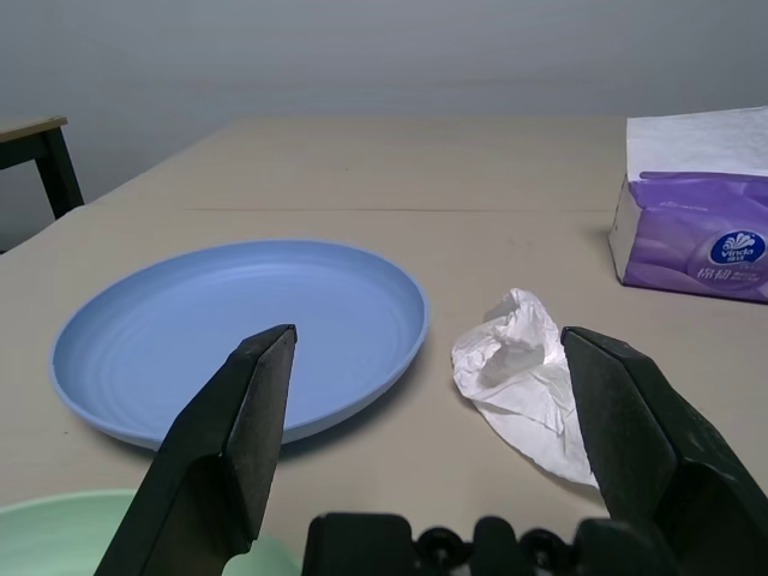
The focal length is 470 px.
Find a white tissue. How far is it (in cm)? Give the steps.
Position in the image: (726, 141)
Endpoints: (696, 114), (699, 172)
Size in the image = sqrt((699 - 696)^2 + (172 - 114)^2) = 58 px
True size ≈ 4.2 cm
Distance from the camera = focal length * true size / size in the image = 470 * 4.2 / 58 = 34.0 cm
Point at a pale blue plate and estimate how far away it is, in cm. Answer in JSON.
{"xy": [139, 348], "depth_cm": 26.0}
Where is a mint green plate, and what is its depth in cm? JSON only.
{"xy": [60, 534], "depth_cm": 16.5}
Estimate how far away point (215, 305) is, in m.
0.300
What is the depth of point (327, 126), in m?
0.911
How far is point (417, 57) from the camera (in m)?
1.213
